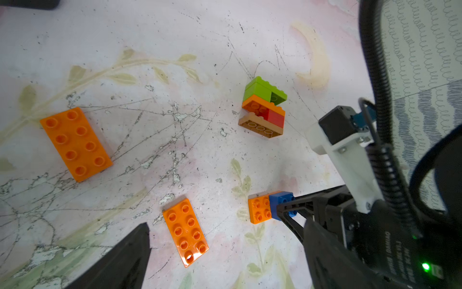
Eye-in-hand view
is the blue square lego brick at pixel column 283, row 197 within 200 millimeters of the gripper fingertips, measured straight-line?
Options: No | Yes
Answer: Yes
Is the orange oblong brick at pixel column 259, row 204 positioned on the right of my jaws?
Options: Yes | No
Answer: Yes
